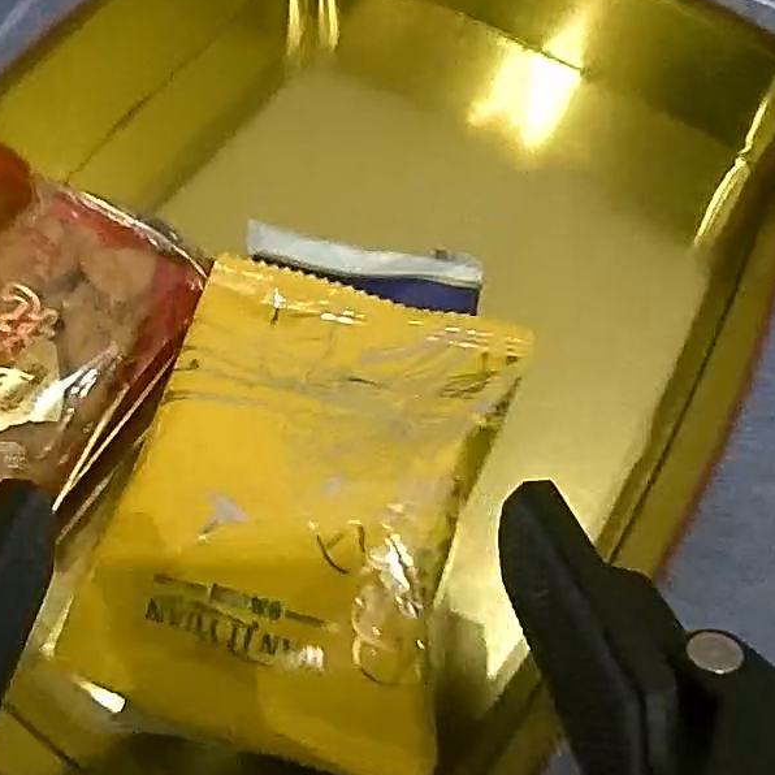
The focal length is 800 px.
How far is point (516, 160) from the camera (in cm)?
21.8
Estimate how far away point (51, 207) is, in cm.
18.3
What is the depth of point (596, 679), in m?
0.07
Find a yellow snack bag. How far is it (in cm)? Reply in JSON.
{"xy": [267, 561], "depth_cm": 13.4}
